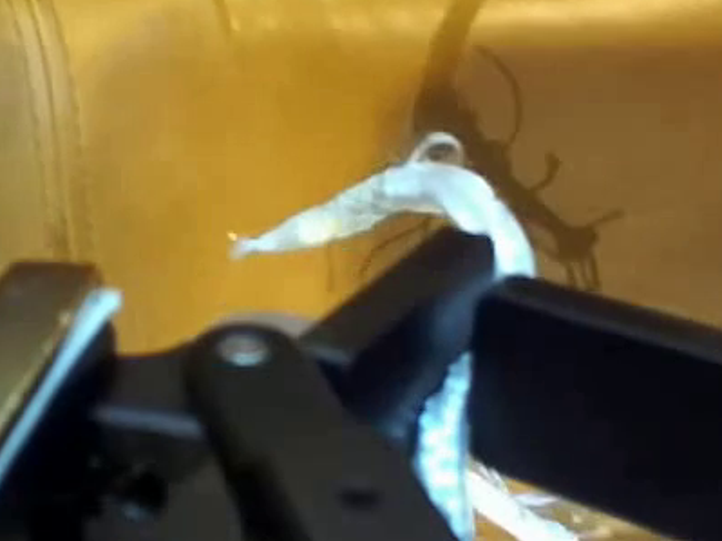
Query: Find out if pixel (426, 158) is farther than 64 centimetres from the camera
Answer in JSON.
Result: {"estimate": false}
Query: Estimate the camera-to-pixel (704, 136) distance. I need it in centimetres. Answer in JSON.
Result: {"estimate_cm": 36}
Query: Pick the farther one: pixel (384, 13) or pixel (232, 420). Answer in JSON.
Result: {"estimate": "pixel (384, 13)"}
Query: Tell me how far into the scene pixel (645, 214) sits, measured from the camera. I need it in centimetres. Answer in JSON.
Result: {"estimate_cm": 37}
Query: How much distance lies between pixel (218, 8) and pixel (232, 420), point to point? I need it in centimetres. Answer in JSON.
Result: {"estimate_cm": 27}
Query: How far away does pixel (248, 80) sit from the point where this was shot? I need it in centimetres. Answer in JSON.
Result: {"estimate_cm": 37}
